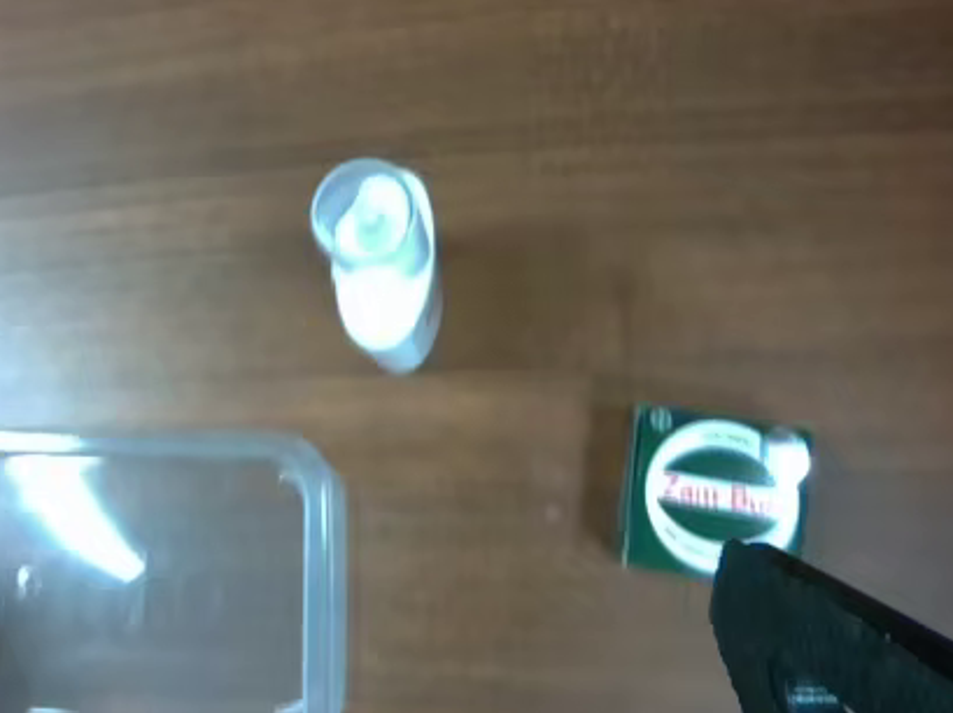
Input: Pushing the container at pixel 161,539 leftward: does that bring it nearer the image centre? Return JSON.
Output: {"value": "no"}
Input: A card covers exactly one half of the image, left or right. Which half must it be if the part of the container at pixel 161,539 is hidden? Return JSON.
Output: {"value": "left"}
